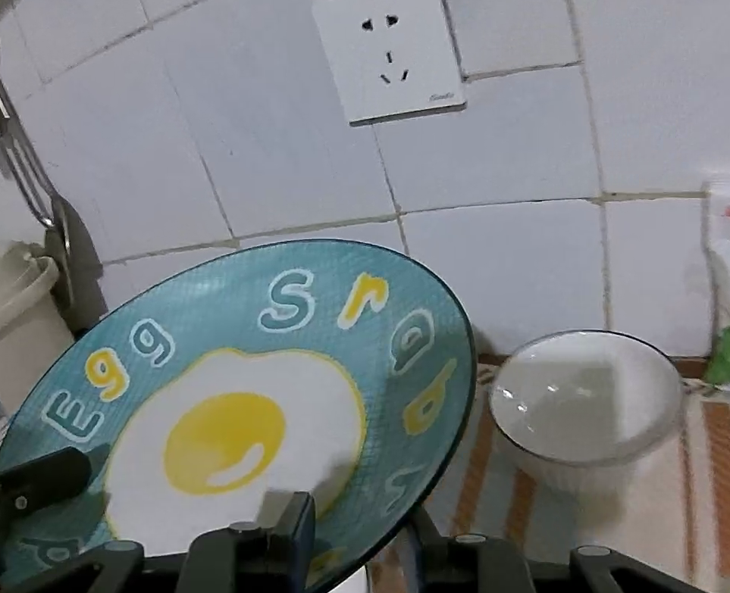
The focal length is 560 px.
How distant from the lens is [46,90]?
45.8 centimetres

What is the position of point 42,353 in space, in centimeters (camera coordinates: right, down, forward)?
(-32.6, 4.7, 50.4)

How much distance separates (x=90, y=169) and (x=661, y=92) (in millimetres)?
488

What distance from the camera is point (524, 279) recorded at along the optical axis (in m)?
0.416

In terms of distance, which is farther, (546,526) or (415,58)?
(415,58)

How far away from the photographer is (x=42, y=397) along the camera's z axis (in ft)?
0.738

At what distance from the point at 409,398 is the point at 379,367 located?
0.078 ft

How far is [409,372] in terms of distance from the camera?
17.9 cm

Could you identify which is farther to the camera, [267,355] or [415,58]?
[415,58]

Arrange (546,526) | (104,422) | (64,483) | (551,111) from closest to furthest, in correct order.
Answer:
(64,483) → (104,422) → (546,526) → (551,111)

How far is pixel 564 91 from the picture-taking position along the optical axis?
0.332 m

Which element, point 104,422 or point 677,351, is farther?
point 677,351

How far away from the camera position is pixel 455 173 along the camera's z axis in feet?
1.283

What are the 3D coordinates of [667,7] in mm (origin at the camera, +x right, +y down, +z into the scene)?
(182, -184, 277)

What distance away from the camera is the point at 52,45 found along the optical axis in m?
0.427

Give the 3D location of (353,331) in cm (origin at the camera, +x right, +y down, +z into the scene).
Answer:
(-0.4, 1.3, 21.0)

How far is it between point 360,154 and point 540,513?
0.275 metres

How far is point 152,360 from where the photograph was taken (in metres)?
0.230

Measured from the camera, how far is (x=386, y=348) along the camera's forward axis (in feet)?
0.640

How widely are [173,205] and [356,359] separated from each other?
13.80 inches

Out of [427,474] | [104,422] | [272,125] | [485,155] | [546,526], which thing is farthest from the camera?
[272,125]

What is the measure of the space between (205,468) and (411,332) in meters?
0.084

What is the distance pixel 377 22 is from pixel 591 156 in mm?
165
